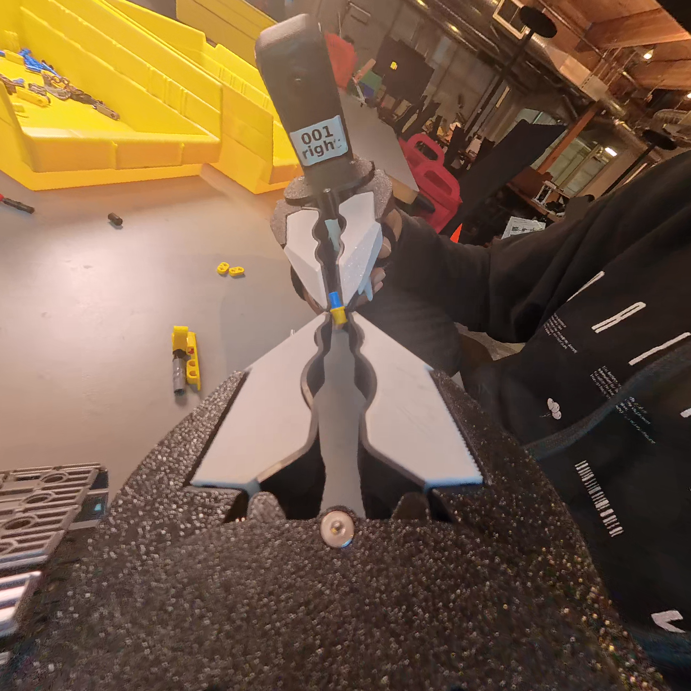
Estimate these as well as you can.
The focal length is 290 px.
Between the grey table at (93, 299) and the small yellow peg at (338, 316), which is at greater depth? The grey table.
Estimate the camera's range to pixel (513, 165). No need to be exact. 0.96 m.
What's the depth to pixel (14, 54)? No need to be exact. 0.35 m.
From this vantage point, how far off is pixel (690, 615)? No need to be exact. 0.14 m.
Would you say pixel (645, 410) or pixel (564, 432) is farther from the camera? Pixel (564, 432).
